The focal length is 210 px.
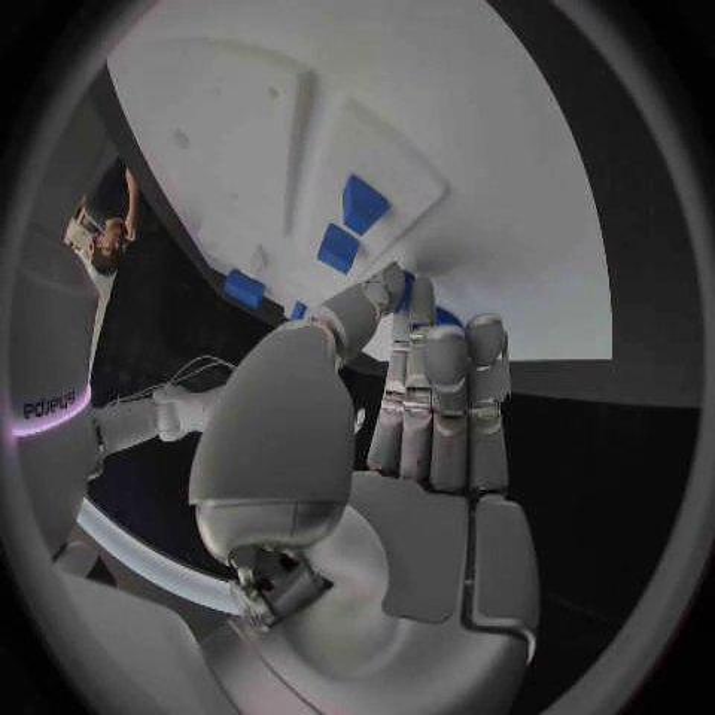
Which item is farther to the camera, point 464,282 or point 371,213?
point 464,282

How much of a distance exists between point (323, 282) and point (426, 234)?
4.67 inches

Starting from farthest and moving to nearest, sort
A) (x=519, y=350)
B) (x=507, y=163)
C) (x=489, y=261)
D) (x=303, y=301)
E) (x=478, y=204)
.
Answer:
(x=303, y=301), (x=519, y=350), (x=489, y=261), (x=478, y=204), (x=507, y=163)

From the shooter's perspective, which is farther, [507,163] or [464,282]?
[464,282]

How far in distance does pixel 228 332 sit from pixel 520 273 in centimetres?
139.1

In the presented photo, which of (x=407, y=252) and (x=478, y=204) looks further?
(x=407, y=252)

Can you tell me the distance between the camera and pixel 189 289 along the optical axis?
99.9 centimetres

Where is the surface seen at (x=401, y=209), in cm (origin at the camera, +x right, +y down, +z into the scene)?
(1.9, -5.7, 8.6)

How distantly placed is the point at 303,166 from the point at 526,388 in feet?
1.10

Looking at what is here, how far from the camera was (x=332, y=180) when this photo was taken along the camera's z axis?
8.3 cm

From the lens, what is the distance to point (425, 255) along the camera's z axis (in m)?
0.12

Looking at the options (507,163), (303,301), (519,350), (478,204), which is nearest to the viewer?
(507,163)

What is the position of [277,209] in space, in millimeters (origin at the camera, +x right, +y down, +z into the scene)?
(-55, -79, 115)

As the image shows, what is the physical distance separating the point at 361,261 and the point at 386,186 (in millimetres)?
61

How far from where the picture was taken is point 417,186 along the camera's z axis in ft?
0.24

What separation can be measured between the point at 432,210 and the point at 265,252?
17.0 cm

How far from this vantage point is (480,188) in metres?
0.07

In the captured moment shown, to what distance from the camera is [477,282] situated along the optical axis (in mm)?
115

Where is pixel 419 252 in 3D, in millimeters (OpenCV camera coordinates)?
(36, -52, 116)

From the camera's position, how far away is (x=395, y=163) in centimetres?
6.6

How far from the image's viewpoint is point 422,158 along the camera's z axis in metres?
0.07

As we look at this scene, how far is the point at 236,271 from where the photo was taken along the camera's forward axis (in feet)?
0.85

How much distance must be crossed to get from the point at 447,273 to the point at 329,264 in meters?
0.08
